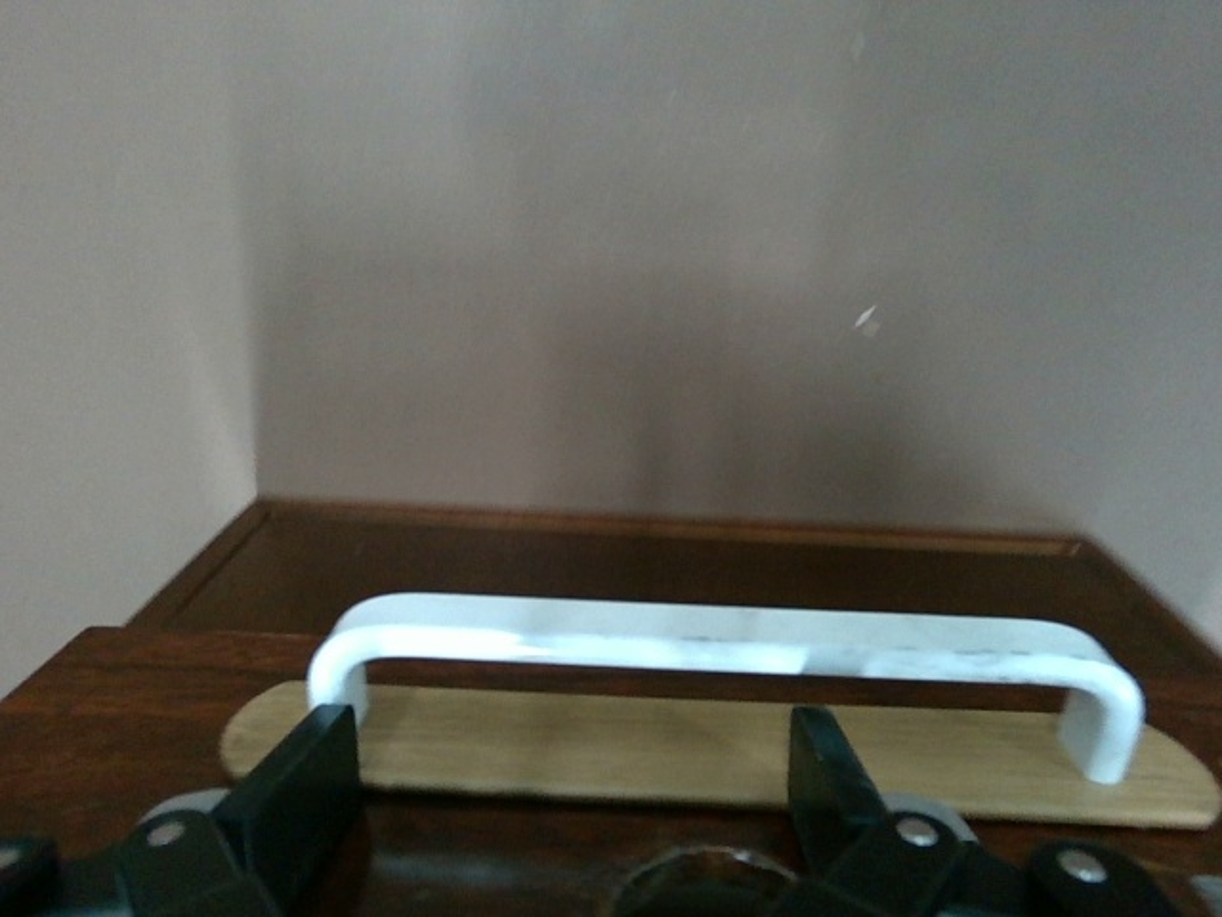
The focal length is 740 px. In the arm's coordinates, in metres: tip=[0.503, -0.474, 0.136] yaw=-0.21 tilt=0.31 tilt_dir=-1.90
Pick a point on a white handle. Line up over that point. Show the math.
White handle: pixel (726, 640)
Where the gripper would land: (570, 746)
Gap right in the picture ≈ 0.032 m
Gap up in the picture ≈ 0.038 m
Picture right, in the arm's axes = (cos(yaw), sin(yaw)) = (cos(-0.21), sin(-0.21)) = (0.978, -0.208)
Picture up, in the arm's axes = (-sin(yaw), cos(yaw)) = (0.208, 0.978)
Move = gap right · picture right + gap up · picture up = 0.032 · (0.978, -0.208) + 0.038 · (0.208, 0.978) = (0.039, 0.031) m
New position = tip + move = (0.503, -0.474) + (0.039, 0.031) = (0.542, -0.443) m
Distance to move = √(0.039² + 0.031²) = 0.050 m
Lined up to begin with (within 0.02 m)? 0.050 ≥ 0.02, so no
